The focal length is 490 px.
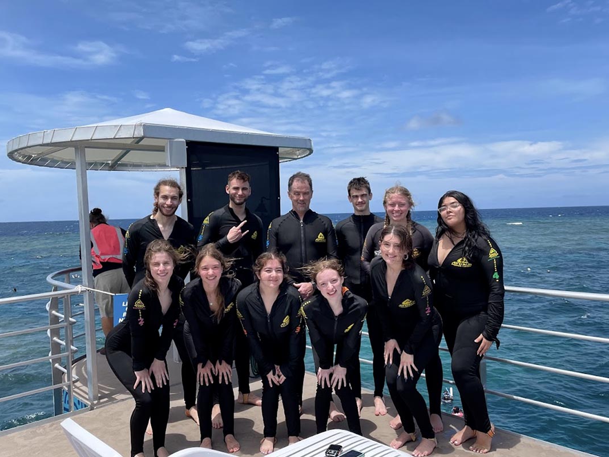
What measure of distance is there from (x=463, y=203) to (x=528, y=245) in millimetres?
54901

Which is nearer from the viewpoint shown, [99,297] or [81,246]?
[81,246]

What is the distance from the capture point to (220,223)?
4.43m

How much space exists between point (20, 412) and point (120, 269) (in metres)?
9.11

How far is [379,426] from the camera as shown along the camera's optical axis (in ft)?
13.4

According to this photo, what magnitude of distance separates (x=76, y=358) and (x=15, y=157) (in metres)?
2.89

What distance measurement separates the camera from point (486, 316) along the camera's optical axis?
11.8ft

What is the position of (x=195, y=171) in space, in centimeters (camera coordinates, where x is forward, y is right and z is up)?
(491, -111, 58)

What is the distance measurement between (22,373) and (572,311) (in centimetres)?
2082

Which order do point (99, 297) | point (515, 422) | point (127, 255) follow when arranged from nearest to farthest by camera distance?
point (127, 255) < point (99, 297) < point (515, 422)

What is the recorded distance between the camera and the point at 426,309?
3.59m

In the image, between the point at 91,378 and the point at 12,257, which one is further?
the point at 12,257

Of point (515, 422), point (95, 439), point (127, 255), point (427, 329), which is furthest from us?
point (515, 422)

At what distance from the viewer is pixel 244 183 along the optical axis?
437 centimetres

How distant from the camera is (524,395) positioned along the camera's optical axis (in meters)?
12.6

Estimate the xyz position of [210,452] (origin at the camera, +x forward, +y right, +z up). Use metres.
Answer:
(2.34, -0.45, -1.08)

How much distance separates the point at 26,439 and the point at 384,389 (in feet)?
12.0

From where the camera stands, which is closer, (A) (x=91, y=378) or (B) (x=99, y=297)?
(A) (x=91, y=378)

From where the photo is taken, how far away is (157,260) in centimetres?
361

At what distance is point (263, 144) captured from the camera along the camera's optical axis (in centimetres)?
527

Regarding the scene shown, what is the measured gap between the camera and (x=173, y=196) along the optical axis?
419 cm

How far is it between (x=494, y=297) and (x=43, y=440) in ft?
12.3

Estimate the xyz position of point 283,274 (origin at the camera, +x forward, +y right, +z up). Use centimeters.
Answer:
(381, -17, -36)
